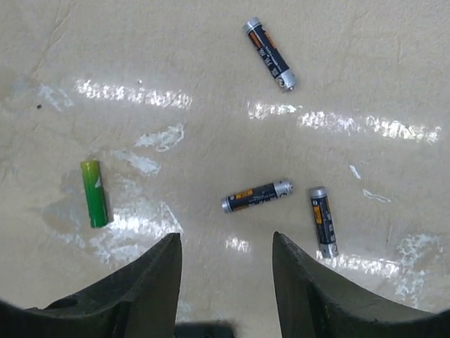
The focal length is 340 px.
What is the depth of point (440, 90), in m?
0.18
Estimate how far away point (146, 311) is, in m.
0.09
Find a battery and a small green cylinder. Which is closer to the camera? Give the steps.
Battery: pixel (267, 50), depth ≈ 18.3 cm
Small green cylinder: pixel (89, 166), depth ≈ 21.0 cm
Depths: 18.3 < 21.0
Closer to the camera: battery
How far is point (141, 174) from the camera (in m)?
0.21
